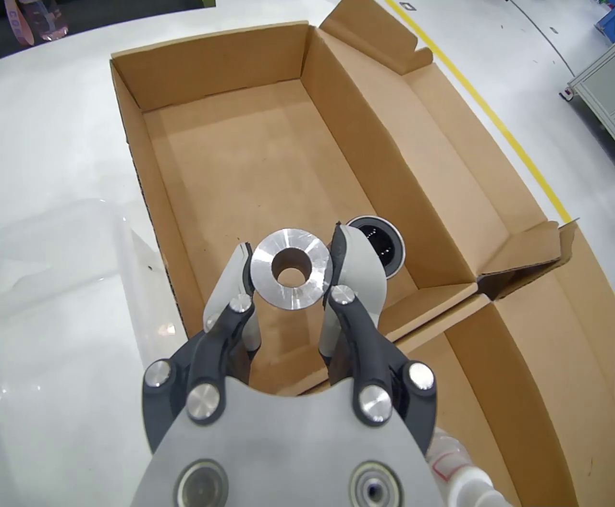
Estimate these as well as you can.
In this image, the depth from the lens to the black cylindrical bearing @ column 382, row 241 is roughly 0.179 metres.
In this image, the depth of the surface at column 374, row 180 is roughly 0.245 metres.
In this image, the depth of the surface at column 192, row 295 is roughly 0.178 metres.
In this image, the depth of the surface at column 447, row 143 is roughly 0.327 metres.
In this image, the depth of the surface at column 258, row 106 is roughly 0.279 metres.
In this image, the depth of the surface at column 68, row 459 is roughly 0.160 metres.
